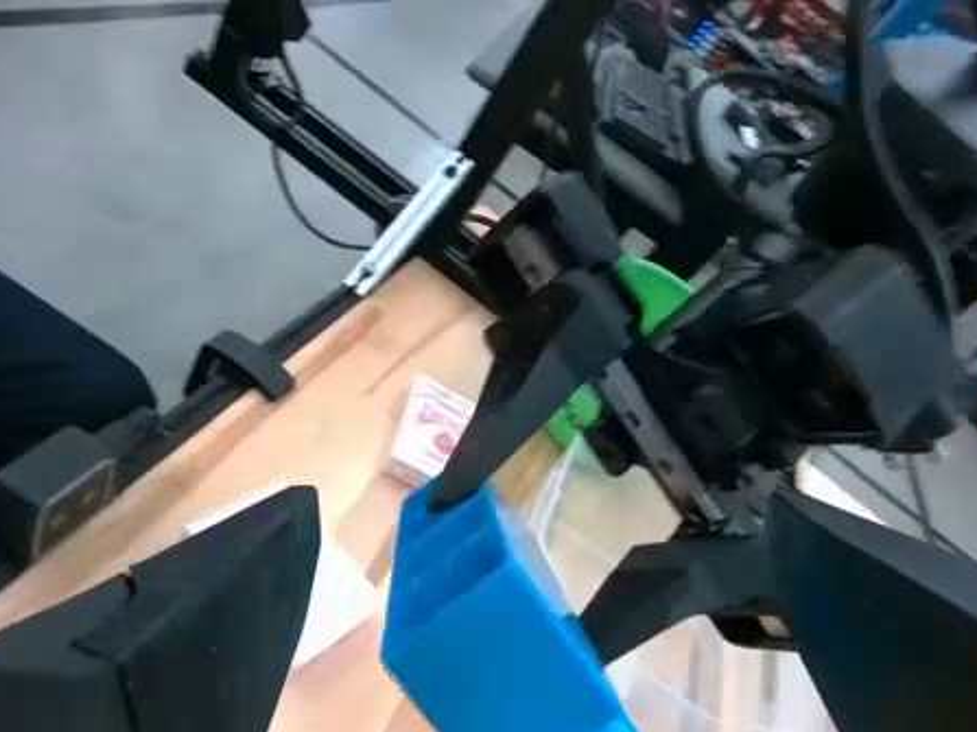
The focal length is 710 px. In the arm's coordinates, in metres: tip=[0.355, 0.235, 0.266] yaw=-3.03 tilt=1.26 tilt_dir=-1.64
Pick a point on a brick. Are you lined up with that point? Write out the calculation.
Brick: at (490, 636)
Spot straight below the gripper: (424, 638)
Offset right in the picture ≈ 0.011 m
Offset up in the picture ≈ 0.001 m
Picture right, in the arm's axes = (cos(yaw), sin(yaw)) = (cos(-3.03), sin(-3.03)) = (-0.994, -0.111)
Picture up, in the arm's axes = (-sin(yaw), cos(yaw)) = (0.111, -0.994)
Move = offset right × picture right + offset up × picture up = 0.011 × (-0.994, -0.111) + 0.001 × (0.111, -0.994) = (-0.011, -0.002) m
Target = tip + move = (0.355, 0.235) + (-0.011, -0.002) = (0.344, 0.233) m
Distance to move = √((-0.011)² + (-0.002)²) = 0.011 m
Lined up (within 0.02 m)? 0.011 < 0.02, so yes
